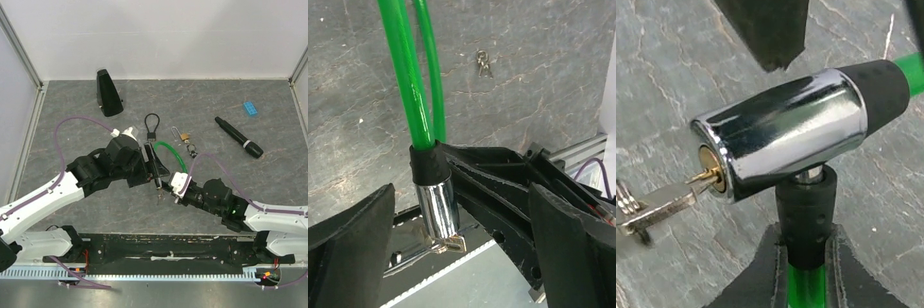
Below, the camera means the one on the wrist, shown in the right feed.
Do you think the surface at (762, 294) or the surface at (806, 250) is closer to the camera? The surface at (762, 294)
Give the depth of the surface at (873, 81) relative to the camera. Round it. Approximately 5 inches
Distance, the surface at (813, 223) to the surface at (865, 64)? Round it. Approximately 2 inches
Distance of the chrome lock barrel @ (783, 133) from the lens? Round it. Approximately 4 inches
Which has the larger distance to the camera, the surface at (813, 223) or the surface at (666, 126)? The surface at (666, 126)
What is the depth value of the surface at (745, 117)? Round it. Approximately 4 inches
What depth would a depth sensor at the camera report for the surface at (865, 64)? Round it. Approximately 5 inches
